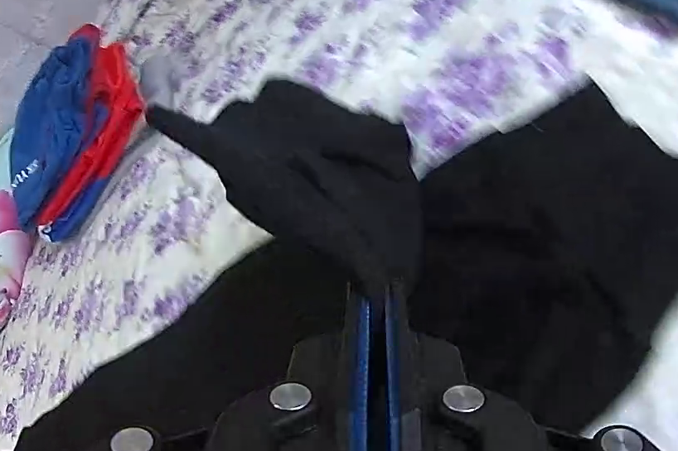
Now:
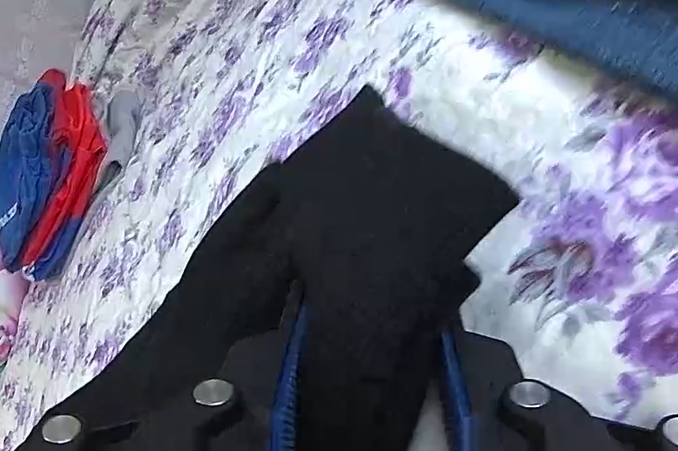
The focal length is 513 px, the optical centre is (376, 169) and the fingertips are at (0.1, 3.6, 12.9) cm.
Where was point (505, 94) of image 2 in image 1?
[667, 64]
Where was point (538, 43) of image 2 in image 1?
out of view
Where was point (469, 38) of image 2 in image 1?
[615, 18]
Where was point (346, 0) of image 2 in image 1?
out of view
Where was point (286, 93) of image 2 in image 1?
[403, 56]
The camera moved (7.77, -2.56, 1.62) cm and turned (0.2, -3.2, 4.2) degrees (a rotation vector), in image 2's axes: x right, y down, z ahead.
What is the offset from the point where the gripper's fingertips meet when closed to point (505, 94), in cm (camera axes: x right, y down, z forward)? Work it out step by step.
Match in image 1: (667, 64)
Lens distortion: too large to triangulate
Depth by eye ≈ 14.5 cm
Right of the camera = (x − centre x) × depth ÷ focal length = (505 − 376) × 14.5 ÷ 513 = 3.6 cm
Down from the camera = (y − centre y) × depth ÷ focal length = (94 − 169) × 14.5 ÷ 513 = -2.1 cm
Offset = (right, down, depth) − fingertips = (3.6, -2.1, 14.5) − (0.1, 3.6, 12.9) = (3.5, -5.7, 1.6) cm
Between the fingers? no
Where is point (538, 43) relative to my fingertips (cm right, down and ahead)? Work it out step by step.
Match in image 1: out of view, so can't triangulate
Depth by eye ≈ 14.7 cm
Right of the camera ≈ 4.9 cm
Down from the camera ≈ -3.8 cm
Offset = (right, down, depth) − fingertips = (4.9, -3.8, 14.7) − (0.1, 3.6, 12.9) = (4.8, -7.4, 1.8) cm
Between the fingers? no
